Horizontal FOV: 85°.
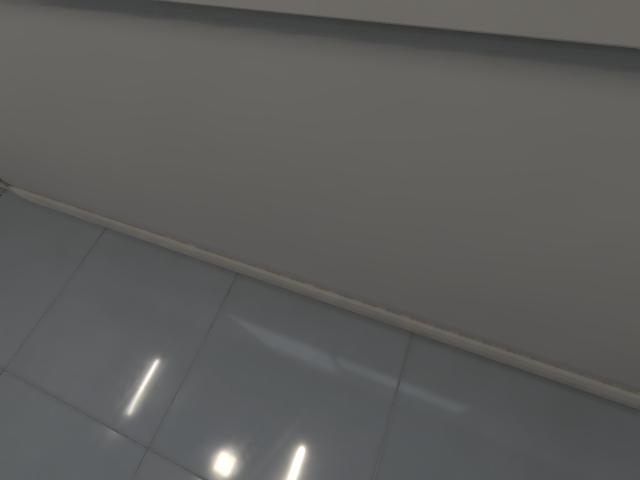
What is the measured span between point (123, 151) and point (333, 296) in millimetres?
644

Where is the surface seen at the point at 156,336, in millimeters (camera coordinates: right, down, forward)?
(-531, 314, 1144)

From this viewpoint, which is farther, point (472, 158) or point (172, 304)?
point (172, 304)

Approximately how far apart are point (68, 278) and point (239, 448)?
0.888 meters

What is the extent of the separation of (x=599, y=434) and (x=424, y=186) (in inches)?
34.82

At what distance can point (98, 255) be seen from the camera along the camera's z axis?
1.324 meters

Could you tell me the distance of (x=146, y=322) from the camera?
1172mm

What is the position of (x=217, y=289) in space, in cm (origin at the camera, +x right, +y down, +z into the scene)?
(-34.8, 16.8, 119.3)

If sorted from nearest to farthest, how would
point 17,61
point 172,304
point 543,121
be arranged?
1. point 543,121
2. point 17,61
3. point 172,304

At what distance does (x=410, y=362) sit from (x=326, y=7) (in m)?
0.940

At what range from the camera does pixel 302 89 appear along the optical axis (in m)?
0.396

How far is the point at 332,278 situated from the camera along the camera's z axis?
0.935 m

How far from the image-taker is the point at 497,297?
66.7 cm

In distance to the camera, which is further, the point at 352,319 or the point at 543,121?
the point at 352,319

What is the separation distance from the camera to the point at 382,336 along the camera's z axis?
105.1cm

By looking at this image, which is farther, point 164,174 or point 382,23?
point 164,174

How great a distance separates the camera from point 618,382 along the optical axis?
0.816 metres

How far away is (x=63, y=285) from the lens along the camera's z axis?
4.207 ft

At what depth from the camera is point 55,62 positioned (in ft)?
1.754

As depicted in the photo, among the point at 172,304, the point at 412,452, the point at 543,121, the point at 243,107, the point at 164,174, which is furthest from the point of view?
the point at 172,304

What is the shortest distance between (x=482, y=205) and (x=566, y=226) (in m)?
0.098

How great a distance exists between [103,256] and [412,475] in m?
1.249

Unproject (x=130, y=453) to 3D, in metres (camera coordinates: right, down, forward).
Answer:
(-0.534, 0.602, 0.993)
